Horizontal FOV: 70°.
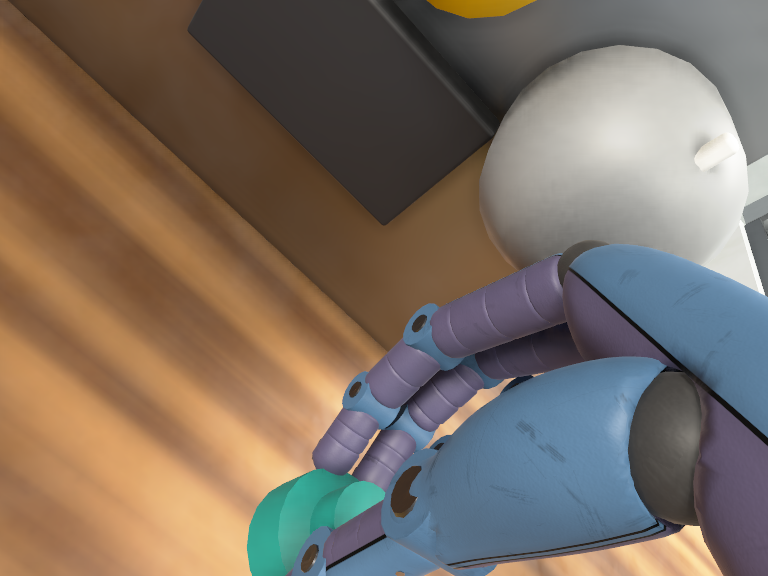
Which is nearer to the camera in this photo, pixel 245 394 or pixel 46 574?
pixel 46 574

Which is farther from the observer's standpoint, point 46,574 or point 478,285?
point 478,285

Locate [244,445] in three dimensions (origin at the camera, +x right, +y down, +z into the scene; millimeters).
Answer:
(-67, 75, 264)

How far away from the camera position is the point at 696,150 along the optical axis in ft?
0.546

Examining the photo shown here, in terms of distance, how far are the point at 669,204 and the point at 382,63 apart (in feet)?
0.382

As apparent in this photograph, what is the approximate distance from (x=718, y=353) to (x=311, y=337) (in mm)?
259

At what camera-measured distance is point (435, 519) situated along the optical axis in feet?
0.352

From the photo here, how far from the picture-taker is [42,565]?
0.639 feet

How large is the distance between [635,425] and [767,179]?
4003mm

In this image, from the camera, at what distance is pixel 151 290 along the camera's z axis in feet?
0.885

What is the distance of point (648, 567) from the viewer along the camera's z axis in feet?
1.429

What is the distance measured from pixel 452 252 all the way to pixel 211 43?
0.150m

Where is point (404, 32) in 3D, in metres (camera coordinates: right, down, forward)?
(0.008, -0.095, 0.206)

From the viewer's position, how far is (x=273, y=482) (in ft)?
0.869

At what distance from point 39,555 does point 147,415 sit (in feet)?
0.207

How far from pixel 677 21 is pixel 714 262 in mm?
2623

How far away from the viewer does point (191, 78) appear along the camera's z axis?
28.2 cm

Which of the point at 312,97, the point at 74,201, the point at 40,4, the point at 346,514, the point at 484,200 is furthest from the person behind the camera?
the point at 40,4

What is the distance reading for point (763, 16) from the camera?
0.191 meters

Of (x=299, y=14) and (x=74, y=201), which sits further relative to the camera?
(x=74, y=201)

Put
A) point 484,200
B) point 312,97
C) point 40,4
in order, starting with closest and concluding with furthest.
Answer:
1. point 484,200
2. point 312,97
3. point 40,4

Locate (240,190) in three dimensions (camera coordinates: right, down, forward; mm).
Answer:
(-82, -56, 315)

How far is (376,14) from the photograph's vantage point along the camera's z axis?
20.4 centimetres
